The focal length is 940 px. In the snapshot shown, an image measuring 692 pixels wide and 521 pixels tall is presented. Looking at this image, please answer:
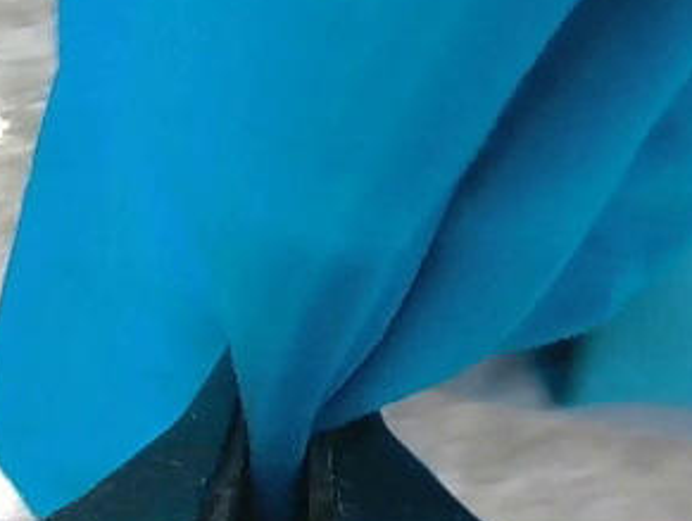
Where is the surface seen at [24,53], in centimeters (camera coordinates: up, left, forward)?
(6.2, 9.6, 27.6)

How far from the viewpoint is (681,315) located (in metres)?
0.224

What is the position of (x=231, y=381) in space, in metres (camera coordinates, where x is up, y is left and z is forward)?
(-0.016, 0.015, 0.121)

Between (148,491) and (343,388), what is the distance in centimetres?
3.8

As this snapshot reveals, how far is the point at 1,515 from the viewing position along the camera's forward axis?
0.973 feet

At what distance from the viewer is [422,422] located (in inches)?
12.48

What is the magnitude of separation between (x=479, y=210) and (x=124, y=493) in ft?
0.194

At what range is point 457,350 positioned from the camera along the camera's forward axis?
12.5cm

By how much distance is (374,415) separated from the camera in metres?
0.111

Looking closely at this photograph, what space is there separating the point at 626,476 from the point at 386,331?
0.796 feet

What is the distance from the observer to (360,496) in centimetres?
8.5

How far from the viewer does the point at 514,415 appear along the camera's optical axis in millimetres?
323

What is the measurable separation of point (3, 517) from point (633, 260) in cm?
21.0

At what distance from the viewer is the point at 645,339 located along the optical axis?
224 millimetres

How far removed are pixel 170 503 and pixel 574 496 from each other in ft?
0.898

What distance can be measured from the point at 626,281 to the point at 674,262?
1.5 cm

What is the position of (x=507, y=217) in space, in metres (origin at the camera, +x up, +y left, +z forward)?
(0.006, -0.021, 0.122)

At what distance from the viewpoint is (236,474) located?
93mm
